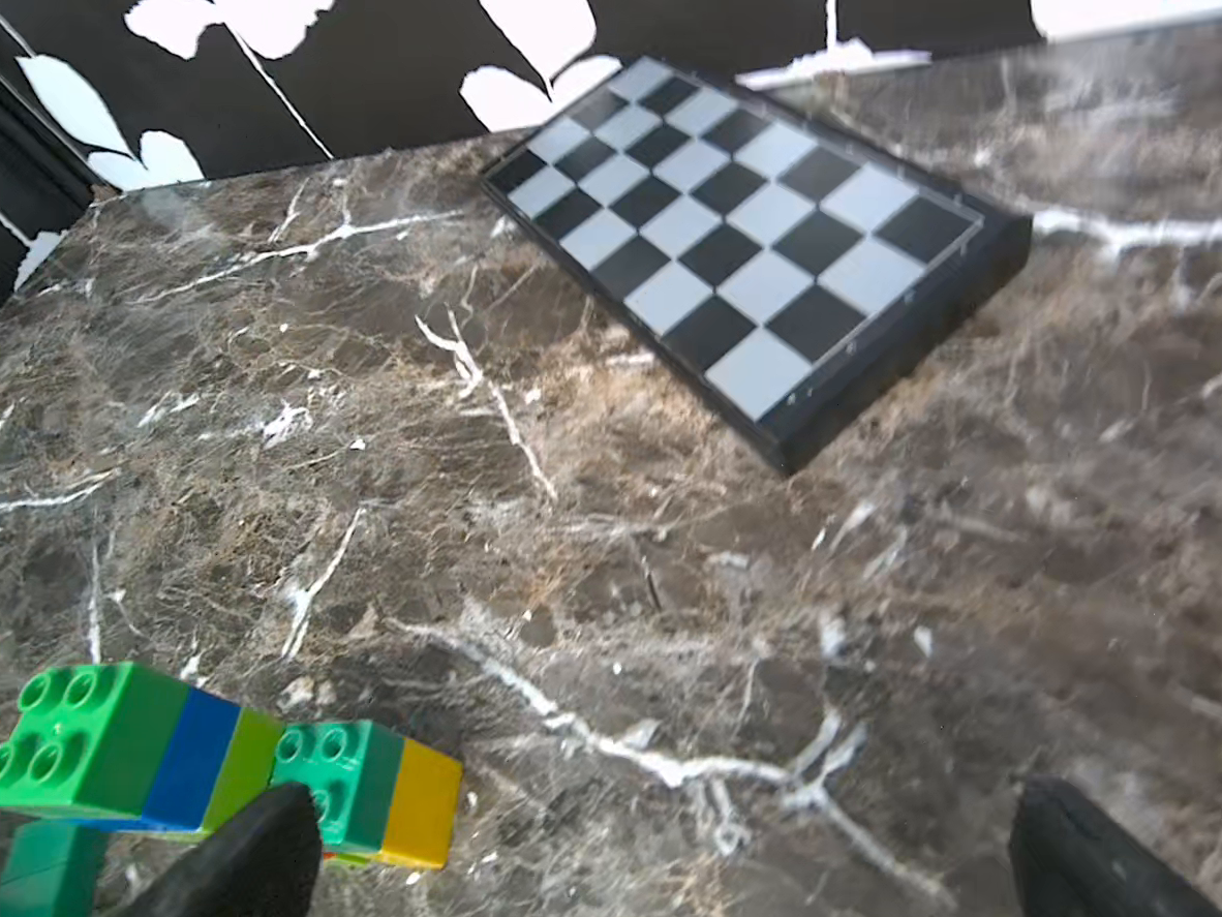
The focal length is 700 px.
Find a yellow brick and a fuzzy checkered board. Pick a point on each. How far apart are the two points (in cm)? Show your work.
Yellow brick: at (431, 773), depth ~ 24.3 cm
Fuzzy checkered board: at (776, 252), depth ~ 32.0 cm
Difference across the image ~ 22.9 cm
Depth difference = 32.0 - 24.3 = 7.7 cm
Distance = sqrt(difference across the image**2 + depth difference**2) = sqrt(22.9**2 + 7.7**2) = 24.2 cm
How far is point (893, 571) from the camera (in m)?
0.255
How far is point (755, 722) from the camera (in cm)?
24.1
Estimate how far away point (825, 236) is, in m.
0.317
